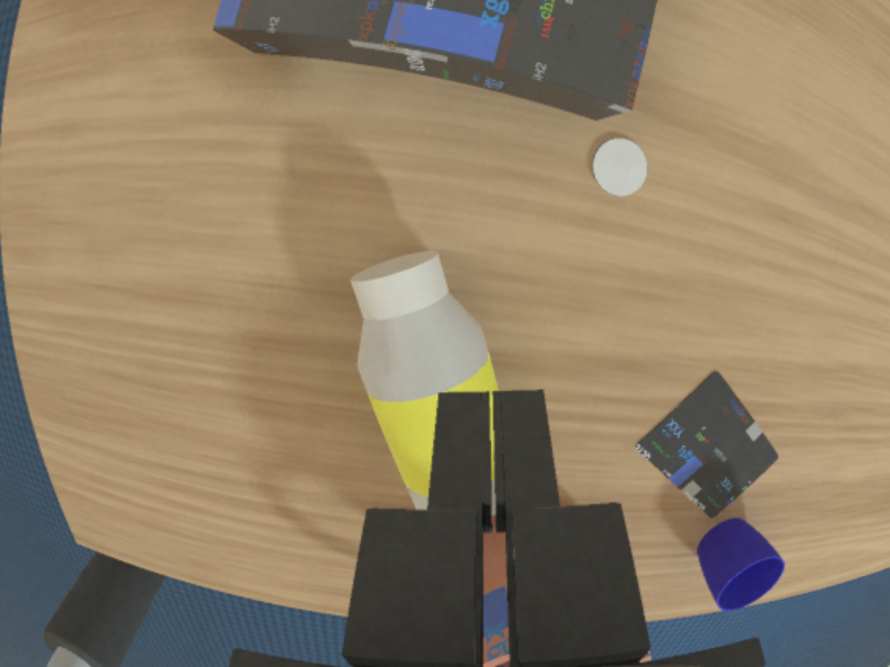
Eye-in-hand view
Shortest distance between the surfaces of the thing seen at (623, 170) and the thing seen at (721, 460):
9 cm
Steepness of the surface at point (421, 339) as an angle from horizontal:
30°
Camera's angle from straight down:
20°
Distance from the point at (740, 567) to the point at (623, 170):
21 cm
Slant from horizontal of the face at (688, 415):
0°
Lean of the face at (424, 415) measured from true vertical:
86°
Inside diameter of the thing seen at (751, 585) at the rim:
4 cm
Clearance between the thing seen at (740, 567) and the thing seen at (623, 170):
20 cm
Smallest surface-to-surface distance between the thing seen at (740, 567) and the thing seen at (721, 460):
1 cm
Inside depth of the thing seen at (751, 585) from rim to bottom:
3 cm
